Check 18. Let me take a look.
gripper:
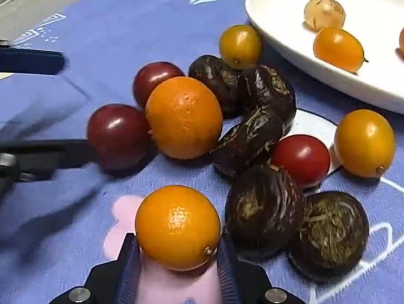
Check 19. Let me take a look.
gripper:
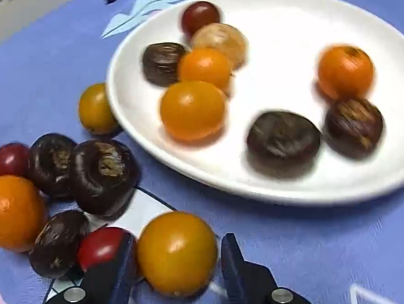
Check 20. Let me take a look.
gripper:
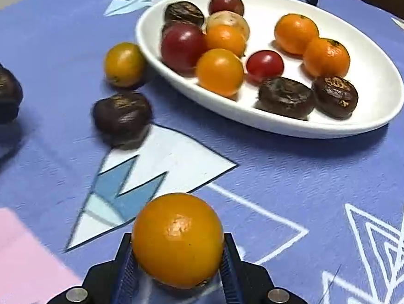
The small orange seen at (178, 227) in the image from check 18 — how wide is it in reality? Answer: About 35 millimetres.
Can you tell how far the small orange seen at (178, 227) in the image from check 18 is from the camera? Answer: Looks like 106 millimetres.
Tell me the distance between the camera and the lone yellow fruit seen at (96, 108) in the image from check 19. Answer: Approximately 188 millimetres.
